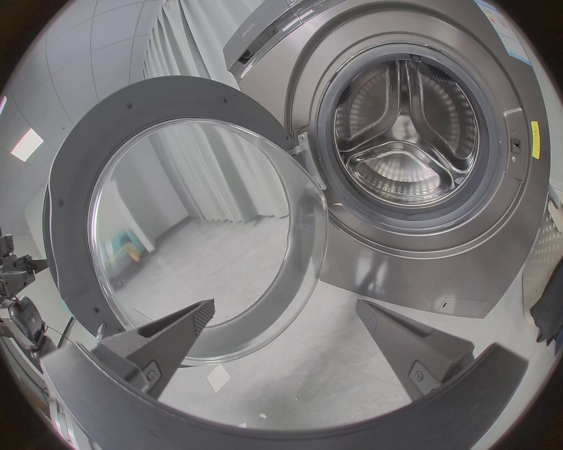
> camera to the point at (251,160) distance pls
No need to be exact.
About 111 cm from the camera.
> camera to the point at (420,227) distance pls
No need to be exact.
About 21 cm from the camera.
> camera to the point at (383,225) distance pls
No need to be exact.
About 26 cm from the camera.
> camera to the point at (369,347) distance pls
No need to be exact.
About 32 cm from the camera.
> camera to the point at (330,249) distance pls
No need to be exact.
About 41 cm from the camera.
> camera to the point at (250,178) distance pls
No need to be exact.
About 123 cm from the camera.
